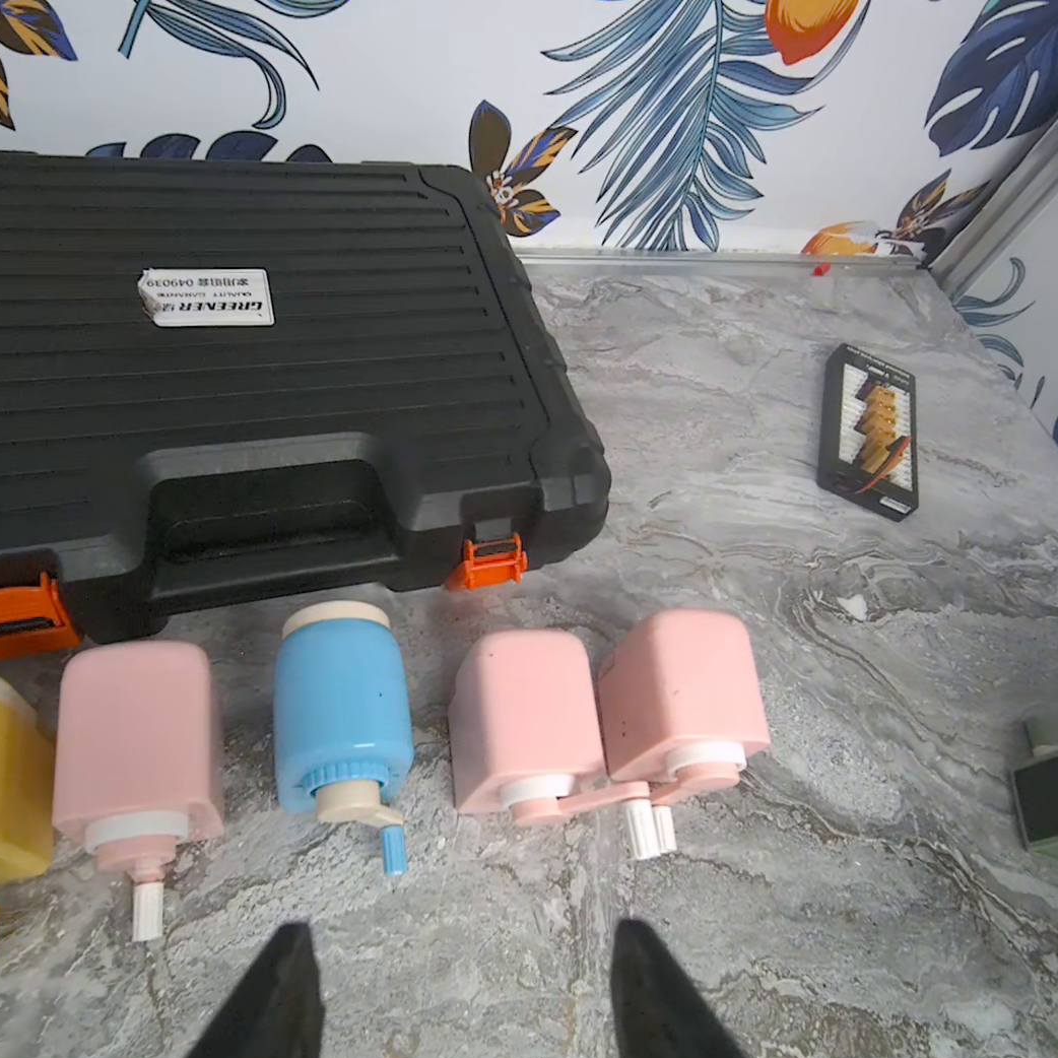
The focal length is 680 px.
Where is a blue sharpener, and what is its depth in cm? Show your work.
Position in the image: (342, 719)
Edge pixels: (274, 738), (412, 738)
Span in pixels = 412 − 274 = 138 px
Real span ≈ 5.5 cm
Distance = focal length × real span ÷ span in pixels = 680 × 5.5 ÷ 138 = 27.1 cm
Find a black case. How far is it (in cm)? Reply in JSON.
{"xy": [181, 400], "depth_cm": 32.7}
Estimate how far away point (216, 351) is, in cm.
34.6
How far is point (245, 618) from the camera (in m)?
0.36
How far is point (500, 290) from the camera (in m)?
0.42
